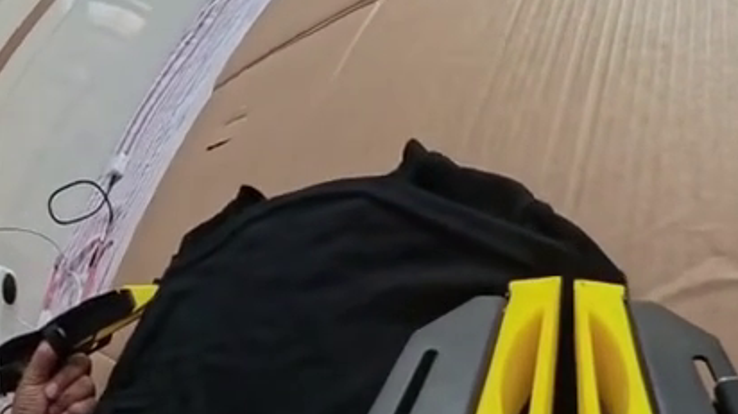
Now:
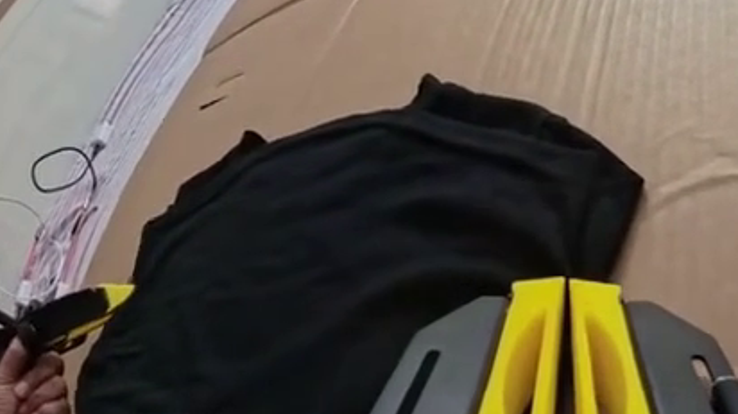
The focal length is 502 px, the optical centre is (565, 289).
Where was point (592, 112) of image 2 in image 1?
[579, 192]
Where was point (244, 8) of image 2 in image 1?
[253, 40]
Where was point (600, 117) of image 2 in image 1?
[589, 200]
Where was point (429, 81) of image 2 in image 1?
[413, 148]
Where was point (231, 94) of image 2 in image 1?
[235, 136]
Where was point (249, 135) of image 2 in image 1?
[246, 190]
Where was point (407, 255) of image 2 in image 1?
[387, 350]
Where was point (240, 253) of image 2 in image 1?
[236, 320]
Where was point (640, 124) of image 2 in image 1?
[631, 211]
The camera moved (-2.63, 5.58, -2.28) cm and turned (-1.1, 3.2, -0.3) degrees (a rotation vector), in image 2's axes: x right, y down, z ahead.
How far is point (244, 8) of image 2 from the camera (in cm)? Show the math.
In image 1: (253, 40)
Lens distortion: too large to triangulate
Depth ≈ 93.5 cm
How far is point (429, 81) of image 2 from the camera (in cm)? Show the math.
In image 1: (413, 148)
Lens distortion: too large to triangulate
Depth ≈ 39.9 cm
